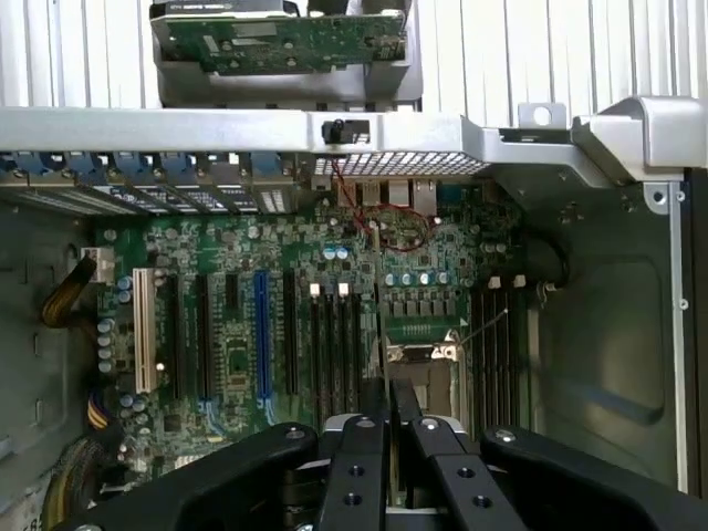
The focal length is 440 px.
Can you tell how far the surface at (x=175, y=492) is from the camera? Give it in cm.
about 8.0 centimeters
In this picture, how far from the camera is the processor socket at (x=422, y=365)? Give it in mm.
about 338 millimeters
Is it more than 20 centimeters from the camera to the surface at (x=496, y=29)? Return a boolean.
true
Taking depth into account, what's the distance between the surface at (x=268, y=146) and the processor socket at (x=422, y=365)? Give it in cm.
about 22.2 centimeters
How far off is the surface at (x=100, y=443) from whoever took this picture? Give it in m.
about 0.244 meters
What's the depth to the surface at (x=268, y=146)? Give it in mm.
about 176 millimeters
